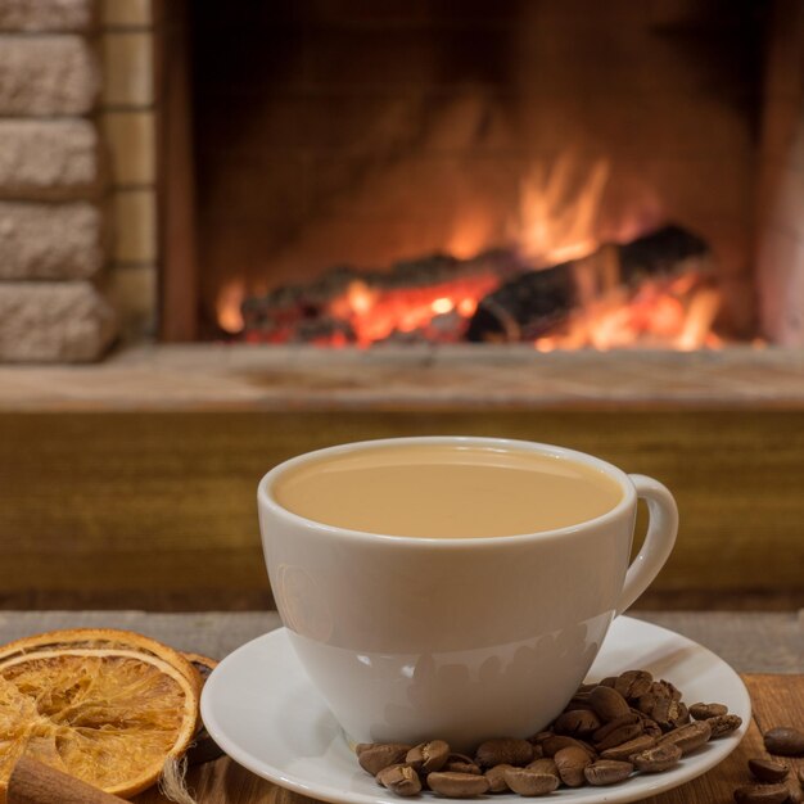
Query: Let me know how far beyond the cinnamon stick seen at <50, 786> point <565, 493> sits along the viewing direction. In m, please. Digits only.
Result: 0.090
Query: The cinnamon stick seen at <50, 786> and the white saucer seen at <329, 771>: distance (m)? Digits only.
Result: 0.078
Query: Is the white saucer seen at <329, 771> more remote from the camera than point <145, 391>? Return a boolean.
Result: false
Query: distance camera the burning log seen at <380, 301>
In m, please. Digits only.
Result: 1.773
